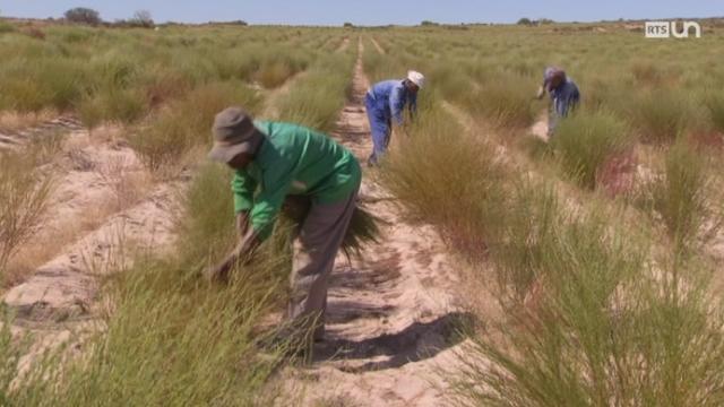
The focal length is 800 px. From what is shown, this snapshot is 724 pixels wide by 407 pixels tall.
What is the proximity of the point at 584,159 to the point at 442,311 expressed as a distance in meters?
3.28

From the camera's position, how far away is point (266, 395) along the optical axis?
2.76 m

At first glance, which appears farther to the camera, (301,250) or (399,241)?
(399,241)

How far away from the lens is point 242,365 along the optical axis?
288cm

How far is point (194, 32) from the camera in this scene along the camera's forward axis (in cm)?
5169

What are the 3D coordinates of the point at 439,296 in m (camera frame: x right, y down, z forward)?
(0.49, 0.59, 5.04)

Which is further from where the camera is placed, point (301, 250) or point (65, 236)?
point (65, 236)

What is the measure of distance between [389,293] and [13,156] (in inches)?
98.8

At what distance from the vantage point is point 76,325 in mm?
3725

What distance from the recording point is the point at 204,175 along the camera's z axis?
16.6 ft

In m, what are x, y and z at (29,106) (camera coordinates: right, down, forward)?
(-4.51, -1.31, 10.84)

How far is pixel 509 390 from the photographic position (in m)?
2.88

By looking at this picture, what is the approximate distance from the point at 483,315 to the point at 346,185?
1.14m

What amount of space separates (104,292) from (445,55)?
2732 cm

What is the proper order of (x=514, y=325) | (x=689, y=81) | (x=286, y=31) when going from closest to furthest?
(x=514, y=325), (x=689, y=81), (x=286, y=31)

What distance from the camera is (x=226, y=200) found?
15.7ft

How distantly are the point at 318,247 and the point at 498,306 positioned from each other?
3.73 feet

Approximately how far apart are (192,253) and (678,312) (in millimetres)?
2382

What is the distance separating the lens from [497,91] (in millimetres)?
12164

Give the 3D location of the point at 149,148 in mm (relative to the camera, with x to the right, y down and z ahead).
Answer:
(-2118, -548, 7973)

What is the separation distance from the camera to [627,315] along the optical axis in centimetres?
269

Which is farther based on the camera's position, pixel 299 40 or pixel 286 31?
pixel 286 31

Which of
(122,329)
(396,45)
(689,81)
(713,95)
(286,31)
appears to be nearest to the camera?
(122,329)
